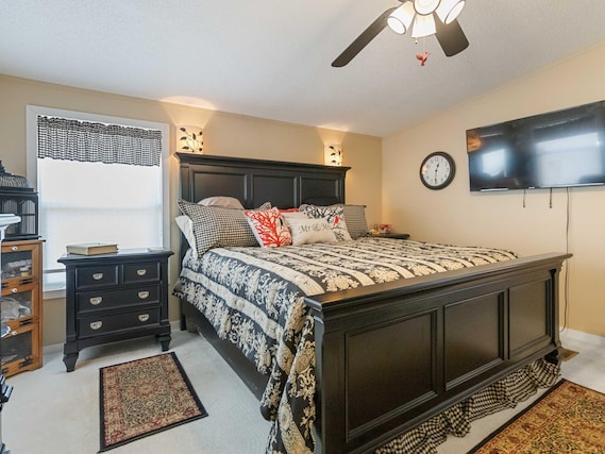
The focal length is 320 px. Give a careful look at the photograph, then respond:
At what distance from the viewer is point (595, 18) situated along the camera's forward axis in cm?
260

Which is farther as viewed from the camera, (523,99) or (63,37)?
(523,99)

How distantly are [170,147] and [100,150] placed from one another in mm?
621

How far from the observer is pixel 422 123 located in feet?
14.3

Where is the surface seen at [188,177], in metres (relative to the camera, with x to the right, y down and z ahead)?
(-1.15, -0.50, 3.22)

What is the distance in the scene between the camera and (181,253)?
325 centimetres

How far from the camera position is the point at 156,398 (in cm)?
201

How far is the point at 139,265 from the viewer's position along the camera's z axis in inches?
103

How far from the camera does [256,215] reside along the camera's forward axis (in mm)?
2929

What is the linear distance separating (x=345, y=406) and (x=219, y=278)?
49.8 inches

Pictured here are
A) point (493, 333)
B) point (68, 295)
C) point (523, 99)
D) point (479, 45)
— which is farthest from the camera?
point (523, 99)

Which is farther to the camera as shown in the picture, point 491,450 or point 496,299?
point 496,299

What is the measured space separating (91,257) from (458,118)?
411 centimetres

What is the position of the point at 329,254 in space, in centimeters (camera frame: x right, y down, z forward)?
(18, 19, 227)

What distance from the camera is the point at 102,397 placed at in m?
2.01

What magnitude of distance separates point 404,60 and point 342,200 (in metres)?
1.84

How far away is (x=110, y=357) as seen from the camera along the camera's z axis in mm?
2566

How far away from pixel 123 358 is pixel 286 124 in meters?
2.99

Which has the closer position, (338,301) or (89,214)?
(338,301)

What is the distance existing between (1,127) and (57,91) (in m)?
0.51

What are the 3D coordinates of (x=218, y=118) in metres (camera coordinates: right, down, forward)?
(-0.92, -1.18, 3.49)

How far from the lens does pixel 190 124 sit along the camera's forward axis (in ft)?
10.7

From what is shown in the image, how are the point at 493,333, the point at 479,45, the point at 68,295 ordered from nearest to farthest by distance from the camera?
the point at 493,333 → the point at 68,295 → the point at 479,45
